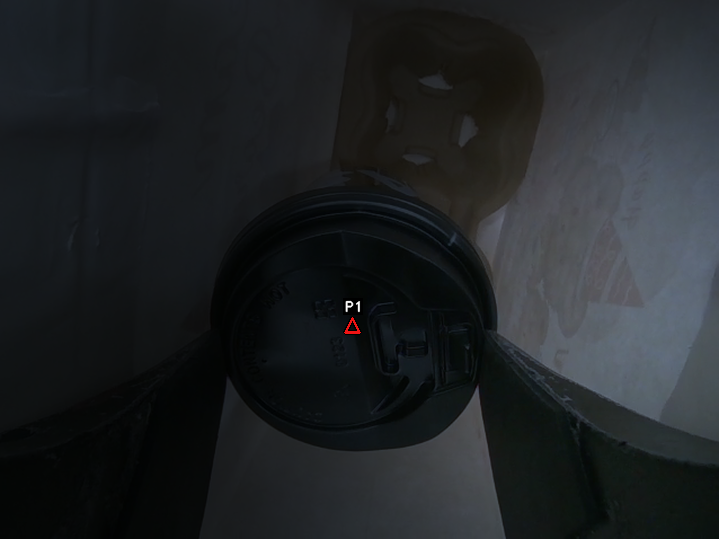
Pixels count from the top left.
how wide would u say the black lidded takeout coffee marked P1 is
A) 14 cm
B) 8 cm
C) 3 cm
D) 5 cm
B
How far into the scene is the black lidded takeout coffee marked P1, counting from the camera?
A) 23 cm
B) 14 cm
B
